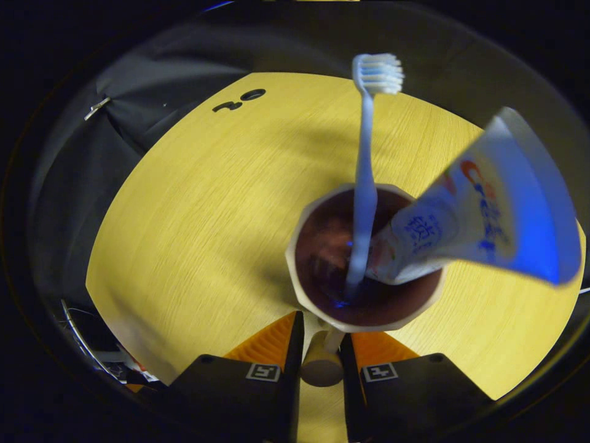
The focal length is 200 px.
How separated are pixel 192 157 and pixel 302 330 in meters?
0.316

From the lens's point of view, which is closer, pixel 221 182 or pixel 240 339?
pixel 240 339

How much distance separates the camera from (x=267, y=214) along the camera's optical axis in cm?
22.0

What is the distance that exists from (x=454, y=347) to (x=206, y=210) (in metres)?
0.360

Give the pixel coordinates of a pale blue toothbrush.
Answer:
(364, 165)

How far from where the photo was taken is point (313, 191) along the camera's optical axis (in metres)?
0.220

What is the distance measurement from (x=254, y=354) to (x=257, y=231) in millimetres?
151

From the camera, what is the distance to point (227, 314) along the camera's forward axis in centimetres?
18.5

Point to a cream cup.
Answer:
(319, 246)

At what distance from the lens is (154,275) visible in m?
0.219

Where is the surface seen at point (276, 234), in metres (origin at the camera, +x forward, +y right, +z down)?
(0.209, -0.020, 0.015)

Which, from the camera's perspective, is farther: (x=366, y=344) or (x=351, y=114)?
(x=351, y=114)

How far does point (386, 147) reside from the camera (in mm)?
228

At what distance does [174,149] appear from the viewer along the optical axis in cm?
30.4

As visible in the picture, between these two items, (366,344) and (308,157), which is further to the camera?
(308,157)

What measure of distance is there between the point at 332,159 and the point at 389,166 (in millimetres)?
72

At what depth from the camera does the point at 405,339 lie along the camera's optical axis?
144 mm

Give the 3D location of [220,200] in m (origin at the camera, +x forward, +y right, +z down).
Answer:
(0.238, -0.095, -0.030)

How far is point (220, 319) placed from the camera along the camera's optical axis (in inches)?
7.26
